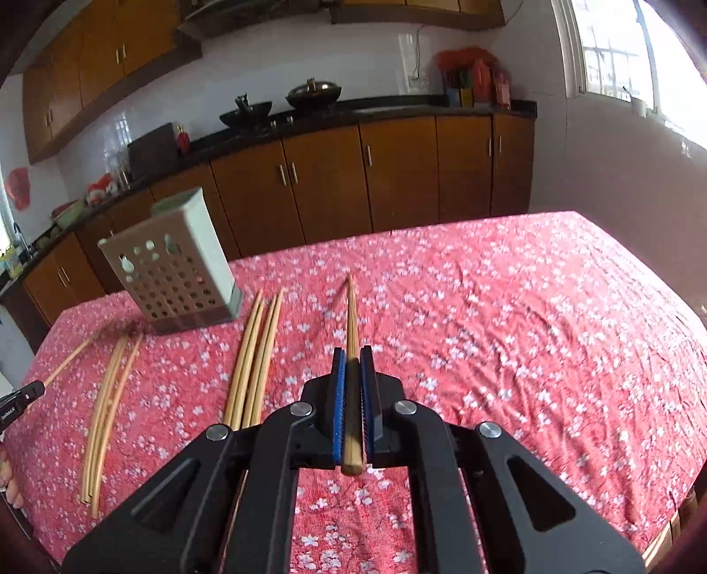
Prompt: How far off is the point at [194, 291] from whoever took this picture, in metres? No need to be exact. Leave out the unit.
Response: 0.26

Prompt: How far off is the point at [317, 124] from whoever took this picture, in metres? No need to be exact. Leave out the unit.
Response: 1.15

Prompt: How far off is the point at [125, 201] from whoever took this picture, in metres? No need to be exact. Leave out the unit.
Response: 1.08

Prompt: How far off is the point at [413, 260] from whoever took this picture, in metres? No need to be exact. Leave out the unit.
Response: 0.34

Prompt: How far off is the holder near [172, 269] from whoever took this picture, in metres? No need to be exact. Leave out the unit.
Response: 0.24

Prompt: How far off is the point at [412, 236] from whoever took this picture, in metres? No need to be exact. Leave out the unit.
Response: 0.40

